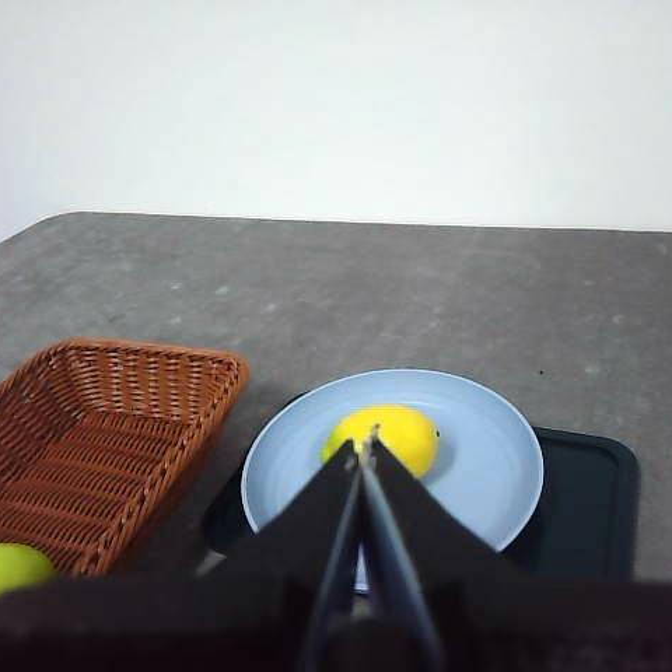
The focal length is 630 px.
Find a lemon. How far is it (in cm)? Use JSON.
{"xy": [408, 430], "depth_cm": 40.0}
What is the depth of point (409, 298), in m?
0.650
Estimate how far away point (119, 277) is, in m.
0.777
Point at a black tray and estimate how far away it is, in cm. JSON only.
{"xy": [578, 535], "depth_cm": 38.3}
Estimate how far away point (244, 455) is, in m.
0.481
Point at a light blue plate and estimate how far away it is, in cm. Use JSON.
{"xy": [485, 476], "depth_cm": 42.0}
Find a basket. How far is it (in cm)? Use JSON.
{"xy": [77, 454], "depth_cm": 49.0}
